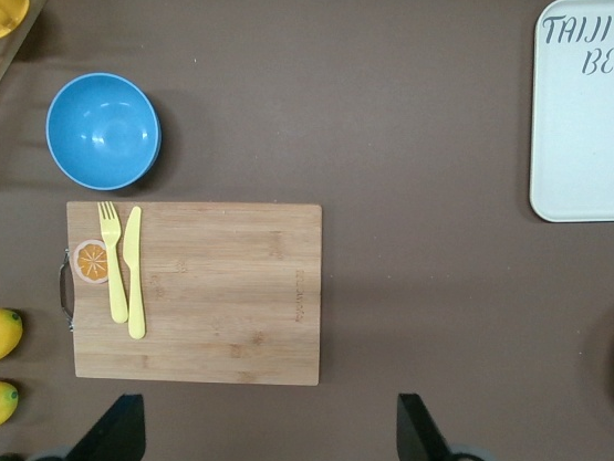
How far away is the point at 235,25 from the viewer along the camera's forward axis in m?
0.538

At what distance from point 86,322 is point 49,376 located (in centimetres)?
10.7

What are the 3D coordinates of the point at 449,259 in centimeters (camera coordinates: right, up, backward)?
(18.4, -3.7, -55.7)

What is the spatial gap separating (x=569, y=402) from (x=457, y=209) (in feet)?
0.996

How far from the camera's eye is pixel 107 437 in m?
0.120

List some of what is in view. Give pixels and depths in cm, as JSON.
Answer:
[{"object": "cutting board", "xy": [218, 303], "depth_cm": 55.4}]

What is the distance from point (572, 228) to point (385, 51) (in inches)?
12.87

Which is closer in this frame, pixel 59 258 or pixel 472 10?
pixel 472 10

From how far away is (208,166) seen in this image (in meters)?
0.553

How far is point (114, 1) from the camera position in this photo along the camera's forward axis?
53.8cm

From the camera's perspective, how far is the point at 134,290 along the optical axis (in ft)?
1.810

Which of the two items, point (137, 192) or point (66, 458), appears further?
point (137, 192)

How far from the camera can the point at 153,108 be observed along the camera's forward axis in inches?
19.49

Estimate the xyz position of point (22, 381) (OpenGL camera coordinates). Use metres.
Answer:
(-0.399, -0.213, -0.584)

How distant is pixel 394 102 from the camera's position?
21.34 inches

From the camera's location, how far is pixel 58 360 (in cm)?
58.0

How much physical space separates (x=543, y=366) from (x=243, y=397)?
404 mm

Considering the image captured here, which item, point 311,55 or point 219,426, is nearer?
point 311,55
